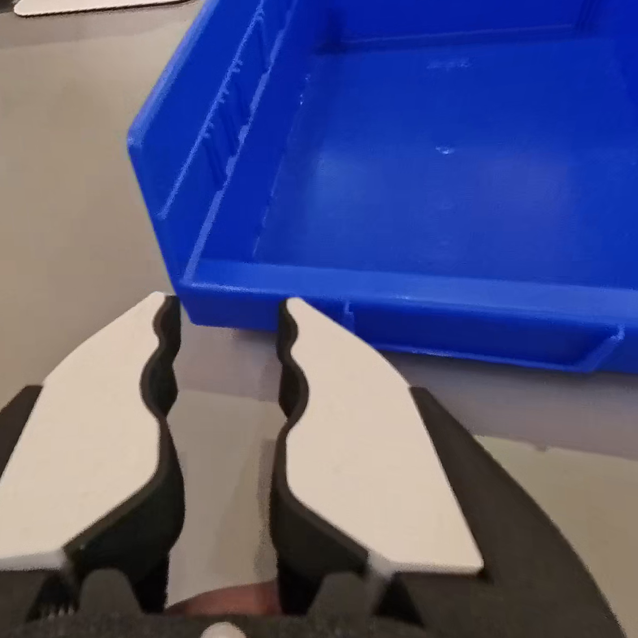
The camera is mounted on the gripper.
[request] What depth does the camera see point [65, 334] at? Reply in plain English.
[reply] About 21.2 centimetres from the camera.
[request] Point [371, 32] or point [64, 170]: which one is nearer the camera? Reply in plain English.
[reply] Point [64, 170] is nearer the lens.
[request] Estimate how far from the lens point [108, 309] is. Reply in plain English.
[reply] About 22.1 centimetres.
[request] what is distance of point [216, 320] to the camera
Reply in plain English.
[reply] It's about 17.5 centimetres away.
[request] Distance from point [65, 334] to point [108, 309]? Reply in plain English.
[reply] Estimated: 2.5 centimetres.
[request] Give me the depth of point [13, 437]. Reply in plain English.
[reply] 7.0 centimetres.
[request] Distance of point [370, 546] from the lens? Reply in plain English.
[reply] It's 6.5 centimetres away.
